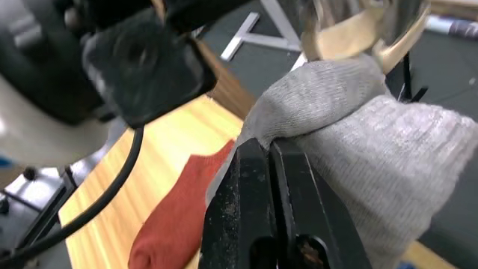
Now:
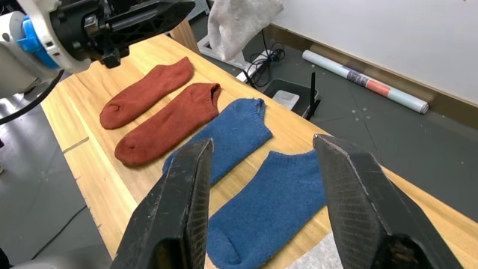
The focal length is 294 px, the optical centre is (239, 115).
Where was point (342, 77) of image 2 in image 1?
[440, 34]
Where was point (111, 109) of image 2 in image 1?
[140, 262]
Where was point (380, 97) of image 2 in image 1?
out of view
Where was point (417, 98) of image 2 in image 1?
out of view
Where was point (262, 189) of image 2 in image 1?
out of view
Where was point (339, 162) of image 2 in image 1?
on the gripper
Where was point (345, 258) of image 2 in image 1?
on the gripper
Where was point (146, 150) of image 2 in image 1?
out of view
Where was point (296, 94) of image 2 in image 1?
hidden
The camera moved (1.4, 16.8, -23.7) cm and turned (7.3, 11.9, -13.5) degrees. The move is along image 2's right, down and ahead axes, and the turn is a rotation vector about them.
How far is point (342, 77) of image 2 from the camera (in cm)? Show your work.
In image 1: (440, 34)
Lens distortion: small
With the camera's turn undone = (440, 34) rotated by (-7.3, -11.9, 13.5) degrees = (366, 116)
Disparity in y = 116 − 77 = 39 px
Pixels from centre = 116 − 115 = 1 px
Depth = (focal length × move down − pixels from centre × move ahead) / disparity = (294 × 16.8 − 1 × (-23.7)) / 39 = (4939.2 − (-23.7)) / 39 = 4962.9 / 39 = 127.3 cm
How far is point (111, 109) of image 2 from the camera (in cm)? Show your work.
In image 1: (140, 262)
Lens distortion: small
With the camera's turn undone = (140, 262) rotated by (-7.3, -11.9, 13.5) degrees = (10, 292)
Disparity in y = 292 − 109 = 183 px
Pixels from centre = 292 − 115 = 177 px
Depth = (focal length × move down − pixels from centre × move ahead) / disparity = (294 × 16.8 − 177 × (-23.7)) / 183 = (4939.2 − (-4194.9)) / 183 = 9134.1 / 183 = 49.9 cm
